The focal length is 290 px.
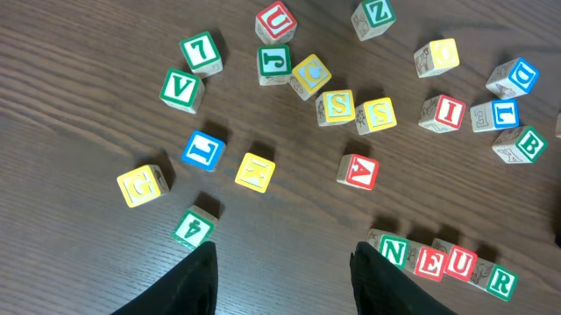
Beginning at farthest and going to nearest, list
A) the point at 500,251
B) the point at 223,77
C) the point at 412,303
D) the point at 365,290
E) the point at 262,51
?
the point at 500,251
the point at 223,77
the point at 262,51
the point at 365,290
the point at 412,303

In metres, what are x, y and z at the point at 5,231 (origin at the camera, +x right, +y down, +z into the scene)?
(-0.258, 0.069, 0.264)

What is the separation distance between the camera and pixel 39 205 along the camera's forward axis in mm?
268

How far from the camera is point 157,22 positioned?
290 mm

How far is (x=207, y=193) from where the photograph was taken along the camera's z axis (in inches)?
11.34

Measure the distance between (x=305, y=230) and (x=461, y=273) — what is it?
0.537ft

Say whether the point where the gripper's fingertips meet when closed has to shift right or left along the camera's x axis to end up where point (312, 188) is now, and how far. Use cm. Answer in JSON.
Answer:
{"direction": "right", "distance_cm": 3.3}

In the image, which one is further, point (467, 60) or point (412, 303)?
point (467, 60)

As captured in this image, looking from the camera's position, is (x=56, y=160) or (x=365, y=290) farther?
(x=56, y=160)

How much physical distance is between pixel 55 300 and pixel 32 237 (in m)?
0.063

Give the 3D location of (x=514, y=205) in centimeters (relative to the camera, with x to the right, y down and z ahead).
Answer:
(27.2, 5.6, 33.1)

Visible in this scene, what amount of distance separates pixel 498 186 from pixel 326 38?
0.864ft

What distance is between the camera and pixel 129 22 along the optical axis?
0.287 m

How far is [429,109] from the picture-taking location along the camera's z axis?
30.5 centimetres

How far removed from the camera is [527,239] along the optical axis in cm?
33.1

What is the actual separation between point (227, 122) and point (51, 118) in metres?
0.169

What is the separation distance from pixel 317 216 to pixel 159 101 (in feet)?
0.662

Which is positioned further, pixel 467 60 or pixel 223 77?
pixel 467 60

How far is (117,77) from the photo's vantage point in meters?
0.283

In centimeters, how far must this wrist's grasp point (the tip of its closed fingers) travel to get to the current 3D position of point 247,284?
21.9

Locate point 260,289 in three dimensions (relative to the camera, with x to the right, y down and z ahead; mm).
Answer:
(-22, 135, 290)

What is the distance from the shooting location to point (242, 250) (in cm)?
29.0

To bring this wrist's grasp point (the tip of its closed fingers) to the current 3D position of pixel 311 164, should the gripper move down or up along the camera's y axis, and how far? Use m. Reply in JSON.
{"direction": "up", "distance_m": 0.026}

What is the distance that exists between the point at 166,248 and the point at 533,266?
0.414 meters

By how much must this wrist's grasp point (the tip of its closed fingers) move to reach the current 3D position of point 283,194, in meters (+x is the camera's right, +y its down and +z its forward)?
(0.002, 0.005, 0.202)

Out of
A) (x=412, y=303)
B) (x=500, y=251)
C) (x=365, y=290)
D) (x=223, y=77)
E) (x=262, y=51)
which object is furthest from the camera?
(x=500, y=251)

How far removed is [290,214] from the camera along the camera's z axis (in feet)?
0.976
